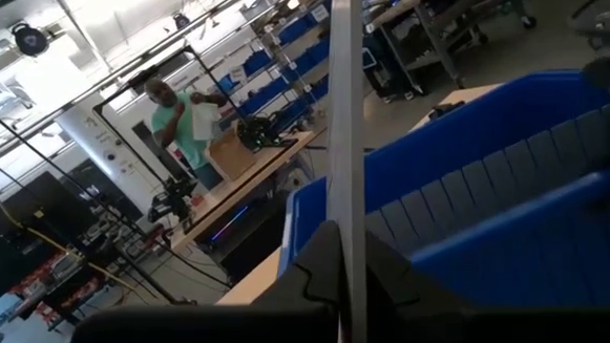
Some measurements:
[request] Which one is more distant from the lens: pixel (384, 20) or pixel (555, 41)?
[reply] pixel (384, 20)
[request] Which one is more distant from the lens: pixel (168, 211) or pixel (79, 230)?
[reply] pixel (168, 211)
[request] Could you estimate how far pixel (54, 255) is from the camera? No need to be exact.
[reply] approximately 2.0 m
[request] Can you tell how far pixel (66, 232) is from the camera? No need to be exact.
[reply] approximately 2.0 m
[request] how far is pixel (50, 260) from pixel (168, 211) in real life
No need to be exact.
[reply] approximately 0.7 m
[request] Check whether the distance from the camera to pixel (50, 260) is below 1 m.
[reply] no
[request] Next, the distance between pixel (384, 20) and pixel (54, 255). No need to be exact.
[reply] approximately 3.4 m
